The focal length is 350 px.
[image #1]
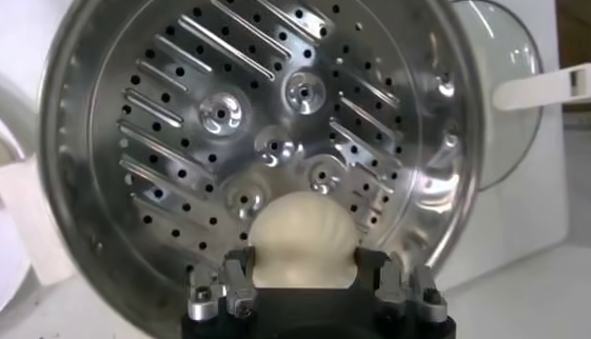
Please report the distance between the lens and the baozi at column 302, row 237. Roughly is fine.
223 mm
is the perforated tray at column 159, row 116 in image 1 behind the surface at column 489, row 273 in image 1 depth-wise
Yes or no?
no
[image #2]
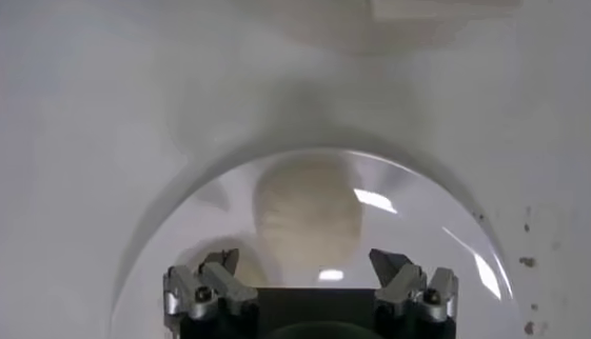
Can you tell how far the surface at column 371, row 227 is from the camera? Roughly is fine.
280 mm
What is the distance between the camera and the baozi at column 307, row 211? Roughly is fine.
271 mm
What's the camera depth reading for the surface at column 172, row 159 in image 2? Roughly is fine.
276 mm
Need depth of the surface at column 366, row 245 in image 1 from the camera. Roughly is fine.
328 mm
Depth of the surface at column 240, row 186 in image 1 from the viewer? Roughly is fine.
294 mm
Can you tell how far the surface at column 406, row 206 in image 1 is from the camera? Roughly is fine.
328 mm
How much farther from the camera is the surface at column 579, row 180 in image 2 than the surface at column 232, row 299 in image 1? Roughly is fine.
172 mm
